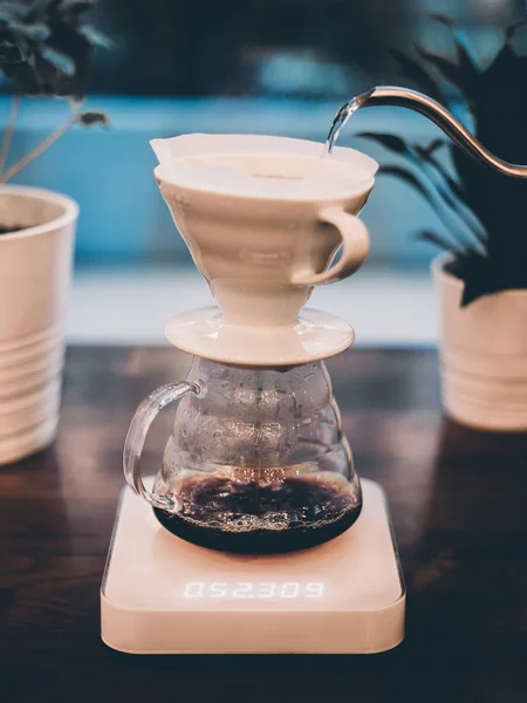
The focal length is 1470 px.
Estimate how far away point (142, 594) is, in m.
0.779
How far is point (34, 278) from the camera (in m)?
0.951
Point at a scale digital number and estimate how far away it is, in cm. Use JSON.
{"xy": [253, 589], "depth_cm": 78.2}
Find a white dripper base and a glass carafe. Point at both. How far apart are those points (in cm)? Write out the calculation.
White dripper base: at (259, 340), depth: about 77.5 cm
Glass carafe: at (248, 458), depth: about 81.3 cm
Difference across the image: about 6.5 cm
Depth difference = 81.3 - 77.5 = 3.8 cm
Total distance = sqrt(difference across the image^2 + depth difference^2) = sqrt(6.5^2 + 3.8^2) = 7.5 cm
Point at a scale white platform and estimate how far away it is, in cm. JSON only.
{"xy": [251, 591], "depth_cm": 78.1}
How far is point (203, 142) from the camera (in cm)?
81.0
